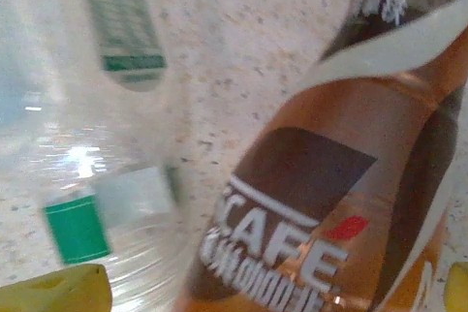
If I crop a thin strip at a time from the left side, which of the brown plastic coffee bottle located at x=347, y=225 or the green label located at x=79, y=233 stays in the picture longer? The brown plastic coffee bottle.
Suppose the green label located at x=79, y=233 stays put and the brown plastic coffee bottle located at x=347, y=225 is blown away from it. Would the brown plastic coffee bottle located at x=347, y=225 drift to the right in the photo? Yes.
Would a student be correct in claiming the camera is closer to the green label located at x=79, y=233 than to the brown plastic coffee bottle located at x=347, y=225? No.
